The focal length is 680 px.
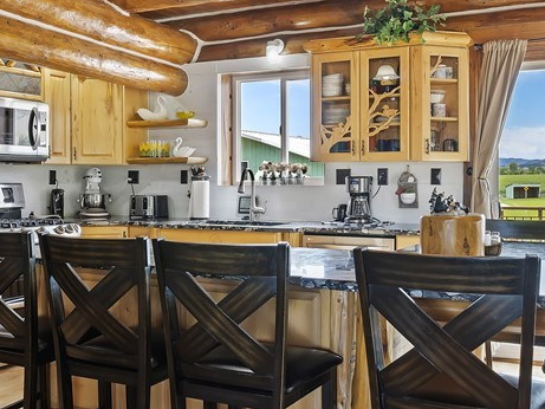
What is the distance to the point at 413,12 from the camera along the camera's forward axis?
4.70 m

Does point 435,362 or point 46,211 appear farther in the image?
point 46,211

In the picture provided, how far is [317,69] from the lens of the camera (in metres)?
5.18

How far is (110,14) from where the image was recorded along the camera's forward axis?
15.6ft

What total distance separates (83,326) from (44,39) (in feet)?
8.71

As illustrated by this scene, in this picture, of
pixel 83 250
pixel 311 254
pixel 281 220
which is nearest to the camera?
pixel 83 250

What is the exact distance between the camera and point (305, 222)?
5.39 metres

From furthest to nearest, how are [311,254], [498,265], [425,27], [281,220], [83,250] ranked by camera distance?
[281,220]
[425,27]
[311,254]
[83,250]
[498,265]

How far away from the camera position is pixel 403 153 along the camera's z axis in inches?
192

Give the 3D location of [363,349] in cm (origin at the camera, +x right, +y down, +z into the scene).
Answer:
(29, 46, 218)

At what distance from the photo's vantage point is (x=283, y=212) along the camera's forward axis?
5.70m

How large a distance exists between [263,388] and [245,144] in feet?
13.1

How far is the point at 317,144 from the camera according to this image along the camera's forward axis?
5197mm

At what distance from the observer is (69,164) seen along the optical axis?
5737mm

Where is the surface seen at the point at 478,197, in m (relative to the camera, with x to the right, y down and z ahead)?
(1.46, -0.05, 4.89)

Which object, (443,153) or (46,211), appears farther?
(46,211)

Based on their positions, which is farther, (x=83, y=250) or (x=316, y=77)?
(x=316, y=77)

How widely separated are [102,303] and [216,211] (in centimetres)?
364

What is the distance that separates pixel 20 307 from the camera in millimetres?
3868

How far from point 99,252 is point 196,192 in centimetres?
353

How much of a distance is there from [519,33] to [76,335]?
147 inches

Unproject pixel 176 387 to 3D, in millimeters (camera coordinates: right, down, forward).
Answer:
(-319, 603, 2269)

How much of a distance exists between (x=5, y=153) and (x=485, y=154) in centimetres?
344
